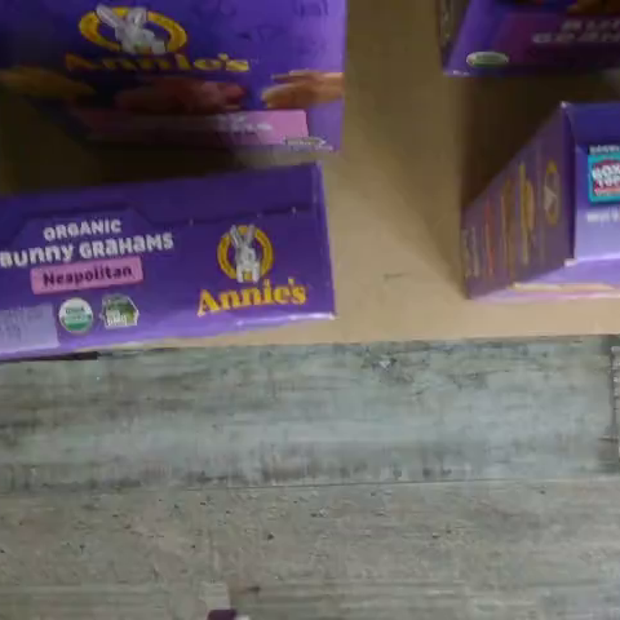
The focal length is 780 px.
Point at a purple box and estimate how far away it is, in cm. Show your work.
Location: (48, 274)
Edge pixels: (90, 190), (105, 346)
Apparent span = √((105 - 90)² + (346 - 190)²) = 157 px
Actual span ≈ 4.4 cm
Distance = focal length · actual span / apparent span = 780 · 4.4 / 157 = 21.9 cm
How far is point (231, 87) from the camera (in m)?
0.304
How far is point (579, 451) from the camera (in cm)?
47.4
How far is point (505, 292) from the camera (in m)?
0.335
